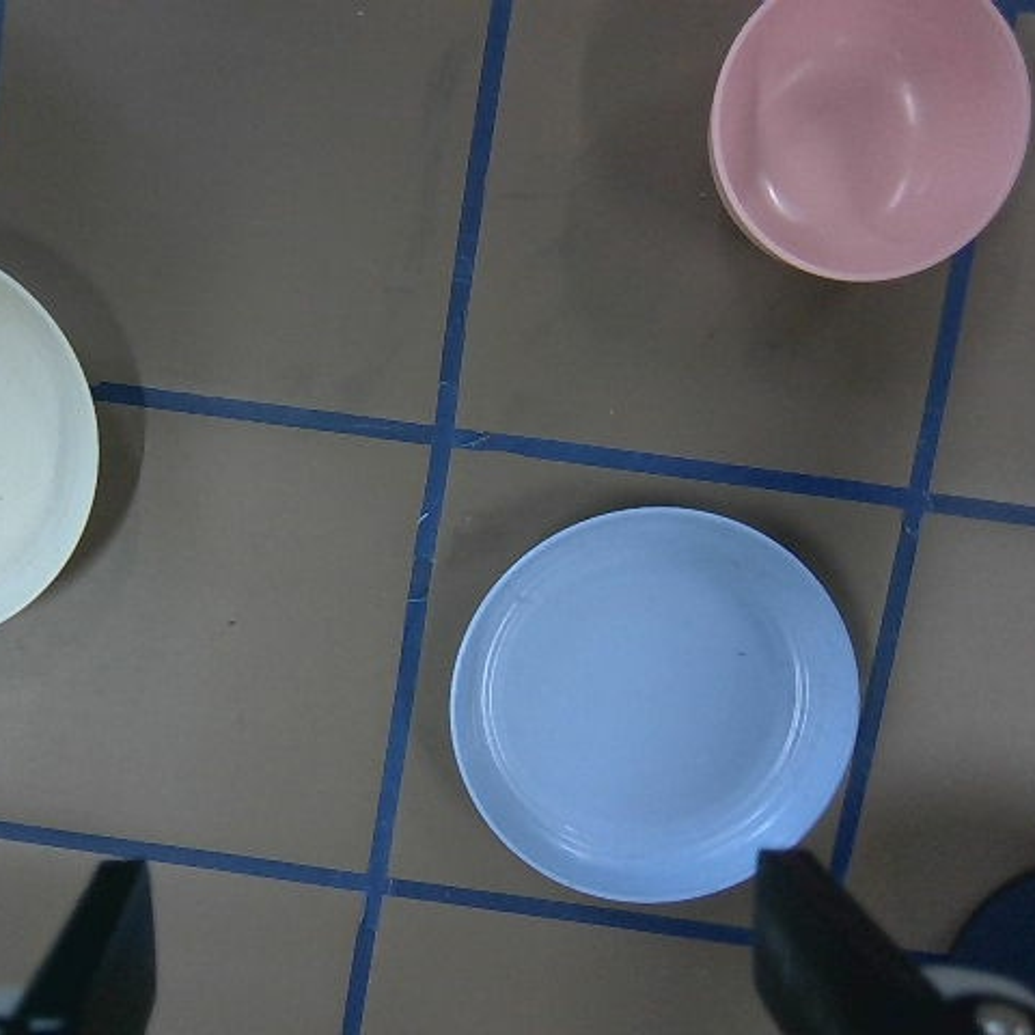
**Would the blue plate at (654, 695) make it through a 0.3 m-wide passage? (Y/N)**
Y

